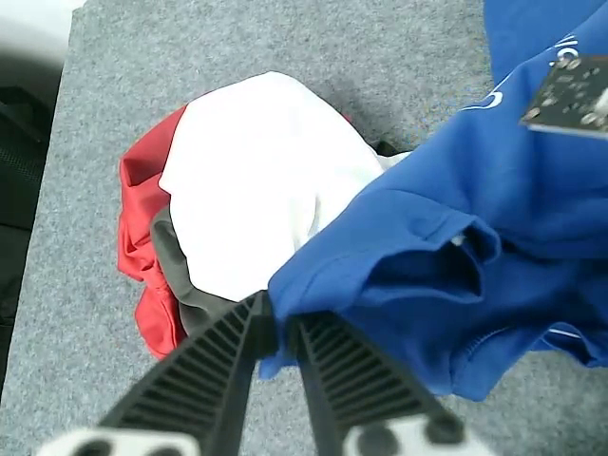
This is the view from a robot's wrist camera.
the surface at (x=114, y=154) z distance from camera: 451 millimetres
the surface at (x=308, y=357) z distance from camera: 102 millimetres
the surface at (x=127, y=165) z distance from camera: 314 millimetres
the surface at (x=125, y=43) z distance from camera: 487 millimetres
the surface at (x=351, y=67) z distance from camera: 373 millimetres
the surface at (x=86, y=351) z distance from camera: 401 millimetres
